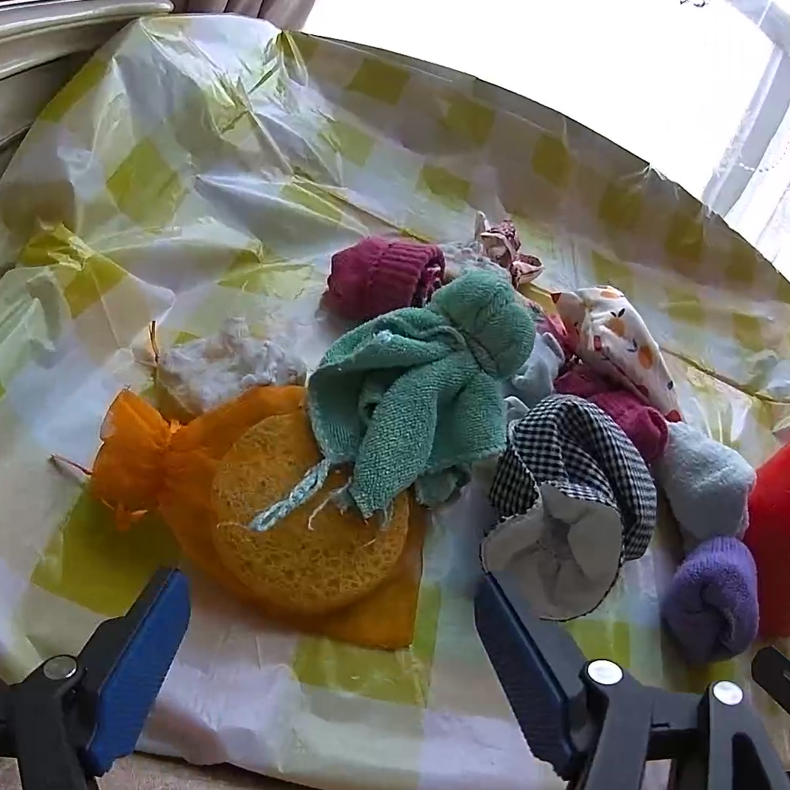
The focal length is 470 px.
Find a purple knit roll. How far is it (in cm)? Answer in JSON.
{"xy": [709, 610], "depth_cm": 17.4}
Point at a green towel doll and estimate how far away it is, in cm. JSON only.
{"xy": [404, 396], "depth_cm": 18.2}
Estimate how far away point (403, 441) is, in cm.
17.8
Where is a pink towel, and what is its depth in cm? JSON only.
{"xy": [645, 428], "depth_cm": 23.1}
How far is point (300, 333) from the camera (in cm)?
28.5
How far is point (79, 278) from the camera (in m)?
0.198
